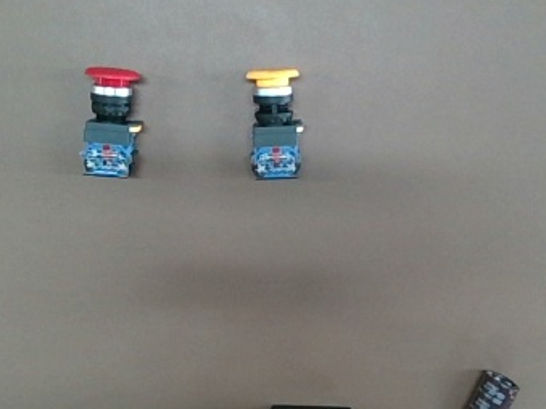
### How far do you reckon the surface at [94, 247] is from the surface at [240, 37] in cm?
About 20.0 cm

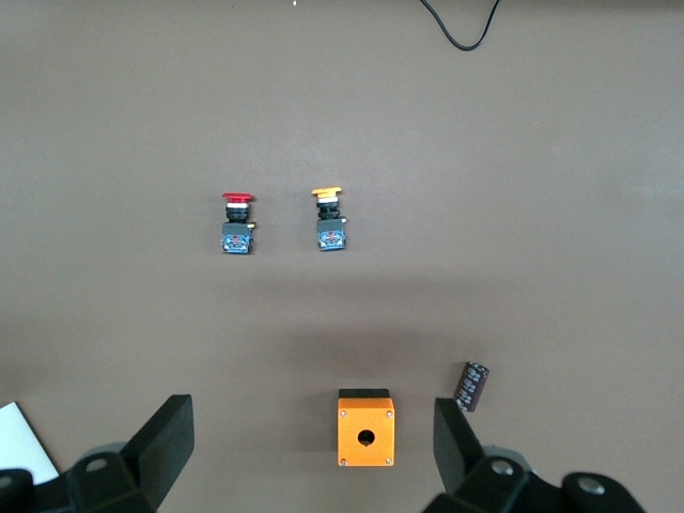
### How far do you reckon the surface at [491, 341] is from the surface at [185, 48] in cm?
About 57.0 cm

